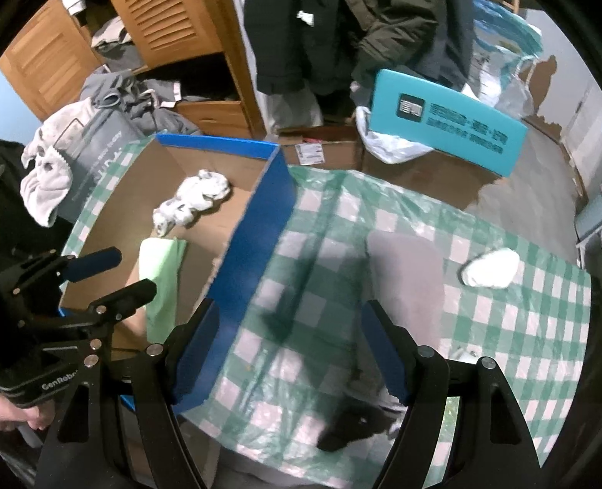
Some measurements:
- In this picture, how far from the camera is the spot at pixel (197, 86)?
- 32.6 in
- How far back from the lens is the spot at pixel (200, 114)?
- 30.8 in
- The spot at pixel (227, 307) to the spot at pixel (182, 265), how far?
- 5.4 in
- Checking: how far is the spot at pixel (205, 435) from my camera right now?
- 8.1 in
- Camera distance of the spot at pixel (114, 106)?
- 15.9 in
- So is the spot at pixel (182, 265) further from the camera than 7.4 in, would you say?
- Yes
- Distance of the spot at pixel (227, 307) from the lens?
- 8.7 in
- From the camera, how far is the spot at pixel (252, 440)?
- 7.9 in
